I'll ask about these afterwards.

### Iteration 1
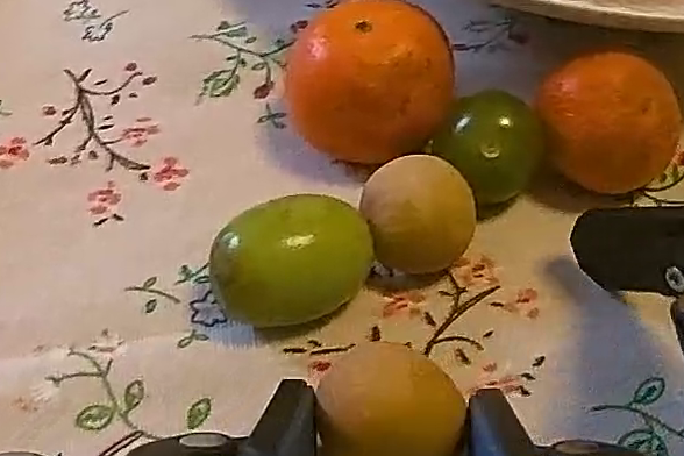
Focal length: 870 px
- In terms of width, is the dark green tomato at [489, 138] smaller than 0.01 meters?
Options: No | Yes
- No

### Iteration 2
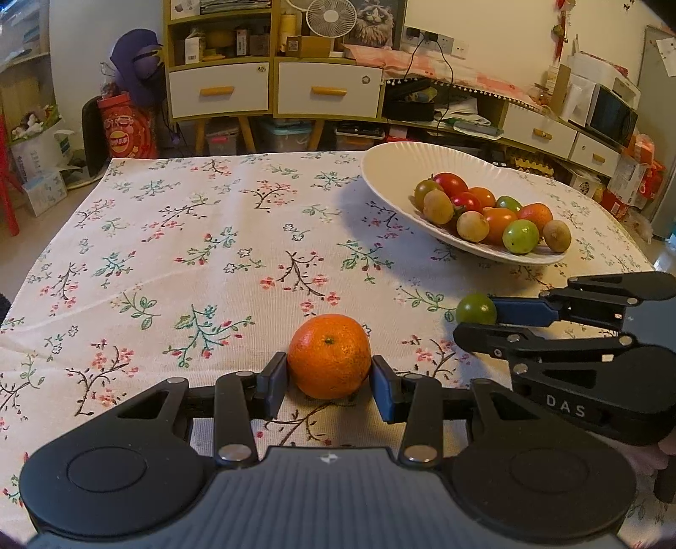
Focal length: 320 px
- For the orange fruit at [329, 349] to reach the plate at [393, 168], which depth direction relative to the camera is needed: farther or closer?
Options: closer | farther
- farther
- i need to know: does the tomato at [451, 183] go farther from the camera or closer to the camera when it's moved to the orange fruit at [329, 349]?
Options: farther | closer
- closer
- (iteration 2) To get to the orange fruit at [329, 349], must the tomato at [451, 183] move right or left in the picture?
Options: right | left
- left
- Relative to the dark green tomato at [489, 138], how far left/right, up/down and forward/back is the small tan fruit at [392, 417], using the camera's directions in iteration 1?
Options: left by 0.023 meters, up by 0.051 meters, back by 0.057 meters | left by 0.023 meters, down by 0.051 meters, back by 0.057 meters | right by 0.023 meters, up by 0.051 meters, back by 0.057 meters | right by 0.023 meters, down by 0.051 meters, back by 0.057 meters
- left by 0.023 meters, down by 0.051 meters, back by 0.057 meters
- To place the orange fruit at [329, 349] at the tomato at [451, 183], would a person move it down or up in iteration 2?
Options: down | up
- up
